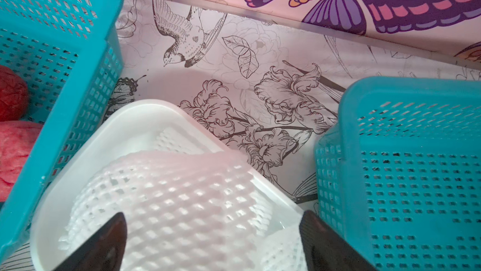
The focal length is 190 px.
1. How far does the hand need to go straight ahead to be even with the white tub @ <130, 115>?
9.5 centimeters
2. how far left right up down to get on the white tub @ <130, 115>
Left 8.0 centimeters; up 1.0 centimeters
